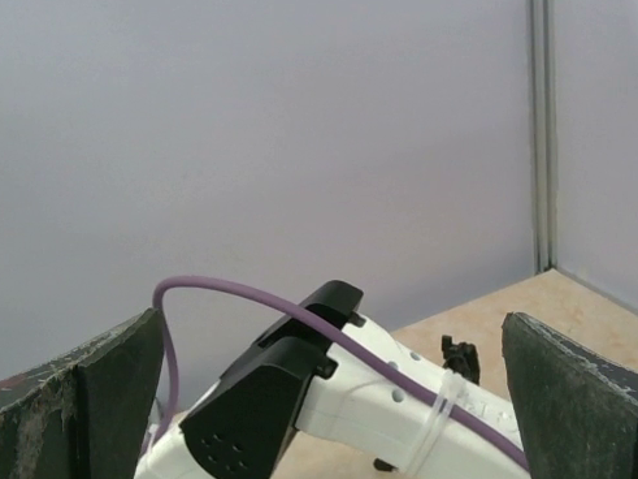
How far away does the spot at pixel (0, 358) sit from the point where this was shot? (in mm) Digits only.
775
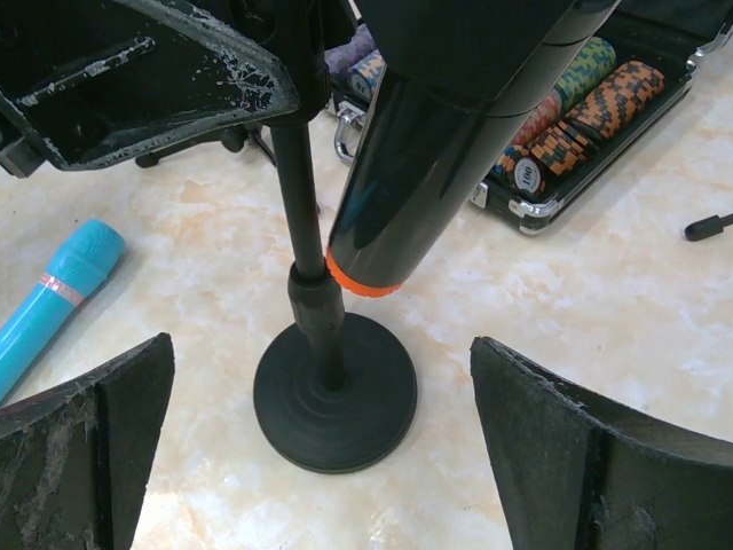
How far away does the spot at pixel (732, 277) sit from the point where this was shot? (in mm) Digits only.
352
